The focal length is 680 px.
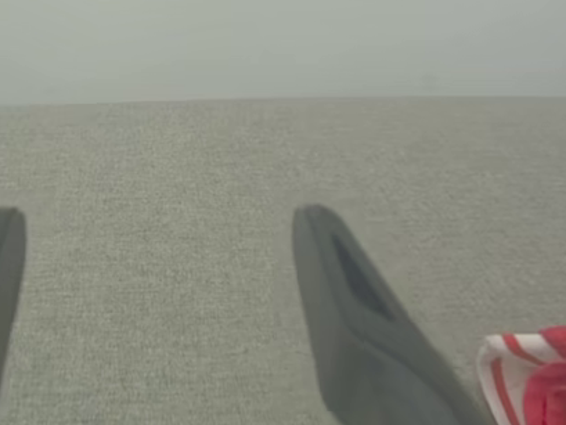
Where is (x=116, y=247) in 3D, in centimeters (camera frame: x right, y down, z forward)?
(-7.4, 1.6, 29.9)

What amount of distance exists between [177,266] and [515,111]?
277mm

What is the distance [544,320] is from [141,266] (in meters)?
0.16

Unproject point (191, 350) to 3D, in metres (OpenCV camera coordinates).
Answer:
(-0.034, 0.052, 0.254)

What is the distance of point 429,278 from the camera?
0.986 feet

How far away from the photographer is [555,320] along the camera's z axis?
28.7cm

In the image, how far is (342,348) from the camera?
3.28 inches

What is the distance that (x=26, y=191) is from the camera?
1.088ft

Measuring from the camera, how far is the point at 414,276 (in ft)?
0.99

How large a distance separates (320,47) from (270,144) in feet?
0.83

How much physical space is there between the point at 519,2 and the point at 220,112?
34.3 centimetres

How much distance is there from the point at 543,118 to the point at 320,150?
0.16m

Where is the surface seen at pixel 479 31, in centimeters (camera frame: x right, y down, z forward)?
(17.9, -16.8, 64.6)

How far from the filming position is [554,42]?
66.6 centimetres

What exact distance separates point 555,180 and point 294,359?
202mm

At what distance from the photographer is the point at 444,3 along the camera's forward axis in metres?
0.62

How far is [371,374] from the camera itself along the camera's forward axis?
0.08m

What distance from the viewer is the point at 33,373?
0.24 metres
